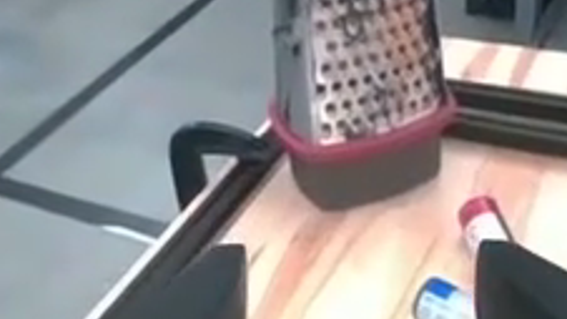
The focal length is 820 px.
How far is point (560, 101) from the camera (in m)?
0.801
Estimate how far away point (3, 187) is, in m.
2.348
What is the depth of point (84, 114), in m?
2.650
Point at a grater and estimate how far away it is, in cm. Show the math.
Position in the image: (360, 111)
Edges: (274, 24), (433, 4)
Size in pixels = √((433 - 274)² + (24 - 4)²) = 160 px
Real size ≈ 12.9 cm
Depth = focal length · real size / size in pixels = 820 · 12.9 / 160 = 66.1 cm
